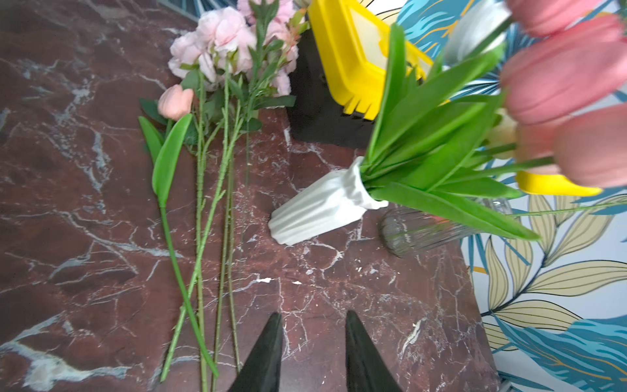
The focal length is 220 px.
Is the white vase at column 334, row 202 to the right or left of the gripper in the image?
Right.

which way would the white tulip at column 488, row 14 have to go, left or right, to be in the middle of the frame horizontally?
Left.

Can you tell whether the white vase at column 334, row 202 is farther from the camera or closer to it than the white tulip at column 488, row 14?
Farther.

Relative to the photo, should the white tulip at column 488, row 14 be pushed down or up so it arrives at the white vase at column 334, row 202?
Down.

